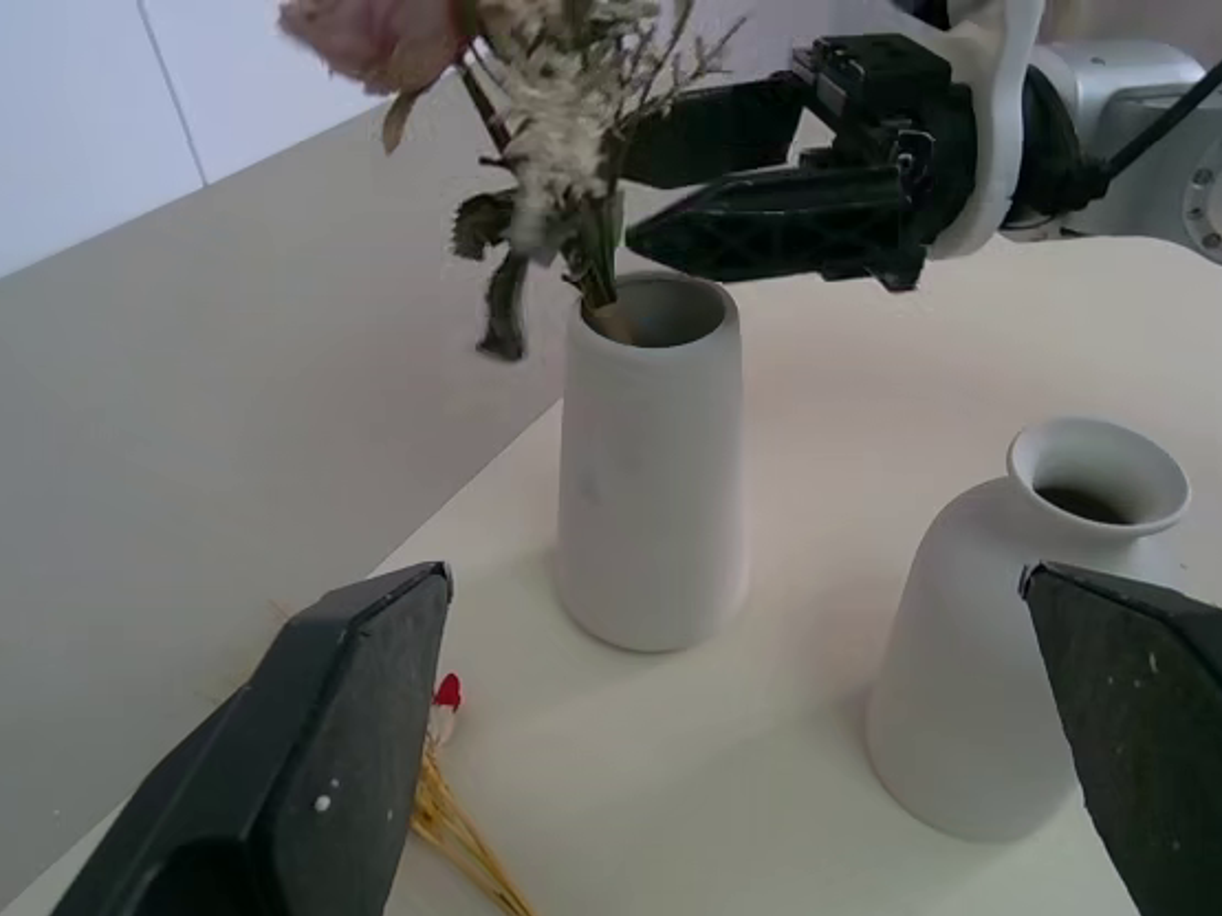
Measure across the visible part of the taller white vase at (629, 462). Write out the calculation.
Real size ≈ 6.5 cm
Opposite edges: (562, 462), (743, 462)
Size in the image = 743 − 562 = 181 px
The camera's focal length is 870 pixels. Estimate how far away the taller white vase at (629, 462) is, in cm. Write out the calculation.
Depth = focal length × real size / size in the image = 870 × 6.5 / 181 = 31.2 cm
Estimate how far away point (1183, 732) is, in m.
0.073
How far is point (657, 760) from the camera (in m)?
0.321
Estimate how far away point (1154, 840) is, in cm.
7.7
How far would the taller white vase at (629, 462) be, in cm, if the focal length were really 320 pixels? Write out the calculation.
Depth = focal length × real size / size in the image = 320 × 6.5 / 181 = 11.5 cm
